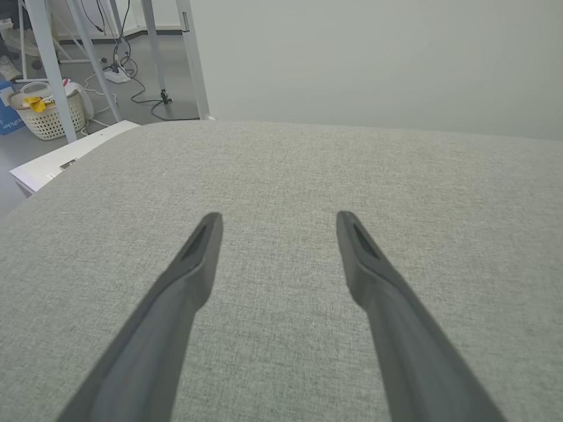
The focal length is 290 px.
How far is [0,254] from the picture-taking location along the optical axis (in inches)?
7.67

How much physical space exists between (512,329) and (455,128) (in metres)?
0.465

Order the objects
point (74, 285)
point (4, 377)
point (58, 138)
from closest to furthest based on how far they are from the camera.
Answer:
point (4, 377) → point (74, 285) → point (58, 138)

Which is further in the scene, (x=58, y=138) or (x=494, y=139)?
(x=58, y=138)

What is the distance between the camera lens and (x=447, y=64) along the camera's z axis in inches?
17.78

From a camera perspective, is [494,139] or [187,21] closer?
[494,139]

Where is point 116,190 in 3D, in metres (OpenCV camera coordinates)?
(-0.145, -0.018, 0.243)

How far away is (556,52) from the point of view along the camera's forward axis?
1.336 feet

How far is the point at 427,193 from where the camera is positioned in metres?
0.226

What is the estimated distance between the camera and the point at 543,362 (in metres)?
0.135

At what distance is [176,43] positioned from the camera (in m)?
2.118

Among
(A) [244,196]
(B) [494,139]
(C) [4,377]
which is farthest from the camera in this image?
(B) [494,139]

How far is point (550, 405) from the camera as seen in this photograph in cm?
12.3

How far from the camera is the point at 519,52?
41.8cm

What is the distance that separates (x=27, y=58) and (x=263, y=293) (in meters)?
2.279

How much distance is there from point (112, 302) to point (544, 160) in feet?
1.233

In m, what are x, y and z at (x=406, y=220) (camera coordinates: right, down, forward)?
(0.088, 0.007, 0.204)

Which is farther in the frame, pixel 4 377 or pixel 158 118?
pixel 158 118

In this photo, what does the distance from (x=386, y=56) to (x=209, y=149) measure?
0.356m

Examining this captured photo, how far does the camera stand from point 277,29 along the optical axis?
0.469 metres

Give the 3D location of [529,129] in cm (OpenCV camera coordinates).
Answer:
(42.4, -13.9, 48.7)

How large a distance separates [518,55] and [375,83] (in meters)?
0.208

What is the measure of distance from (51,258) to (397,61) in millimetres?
526
